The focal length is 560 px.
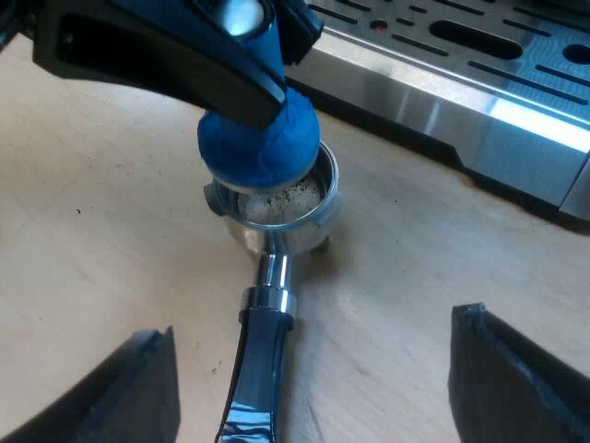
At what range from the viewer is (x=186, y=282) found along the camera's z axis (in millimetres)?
308

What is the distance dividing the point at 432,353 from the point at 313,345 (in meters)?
0.059

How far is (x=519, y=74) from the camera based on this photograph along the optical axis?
31.0 cm

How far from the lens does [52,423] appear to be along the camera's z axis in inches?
3.01

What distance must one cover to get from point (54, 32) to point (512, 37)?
10.28 inches

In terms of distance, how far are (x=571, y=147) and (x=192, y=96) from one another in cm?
19.6

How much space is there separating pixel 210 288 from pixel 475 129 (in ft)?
0.550

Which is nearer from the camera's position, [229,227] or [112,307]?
[229,227]

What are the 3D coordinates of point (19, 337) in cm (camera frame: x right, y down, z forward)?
(-14.6, 5.5, 29.3)

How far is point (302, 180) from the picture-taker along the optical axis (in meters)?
0.282

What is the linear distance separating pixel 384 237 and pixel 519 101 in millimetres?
100

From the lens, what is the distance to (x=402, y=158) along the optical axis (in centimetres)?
35.5

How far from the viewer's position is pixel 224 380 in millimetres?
274

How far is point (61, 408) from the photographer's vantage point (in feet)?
0.264

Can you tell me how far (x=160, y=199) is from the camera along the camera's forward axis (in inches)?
13.53

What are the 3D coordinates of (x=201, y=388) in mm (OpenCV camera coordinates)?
(-49, 75, 272)

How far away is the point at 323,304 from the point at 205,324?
0.062 metres

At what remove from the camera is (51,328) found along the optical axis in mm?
295

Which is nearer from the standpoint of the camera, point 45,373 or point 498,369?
point 498,369

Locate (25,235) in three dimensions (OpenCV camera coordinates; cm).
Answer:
(-16.2, 0.3, 33.2)

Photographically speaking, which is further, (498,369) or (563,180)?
(563,180)

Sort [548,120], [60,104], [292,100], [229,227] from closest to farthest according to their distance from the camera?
1. [292,100]
2. [229,227]
3. [548,120]
4. [60,104]

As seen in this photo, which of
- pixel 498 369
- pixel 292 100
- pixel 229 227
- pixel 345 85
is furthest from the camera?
pixel 345 85
